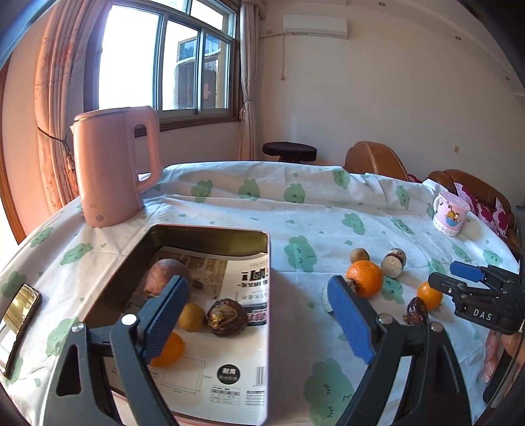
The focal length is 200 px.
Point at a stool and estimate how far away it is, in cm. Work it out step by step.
Pixel: (288, 153)
Edges: (261, 149), (316, 155)
Span in the image = sqrt((316 - 261)**2 + (155 - 149)**2) = 55 px
Physical span ~ 58.3 cm
Depth = focal length * physical span / span in the image = 200 * 58.3 / 55 = 212.0 cm
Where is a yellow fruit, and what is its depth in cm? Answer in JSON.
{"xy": [192, 316], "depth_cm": 15.5}
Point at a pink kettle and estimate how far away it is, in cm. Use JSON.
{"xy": [115, 164], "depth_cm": 27.9}
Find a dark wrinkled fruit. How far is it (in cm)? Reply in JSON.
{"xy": [226, 316], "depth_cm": 15.5}
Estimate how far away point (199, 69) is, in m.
1.36
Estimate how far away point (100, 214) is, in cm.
28.9
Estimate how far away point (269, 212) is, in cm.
36.5
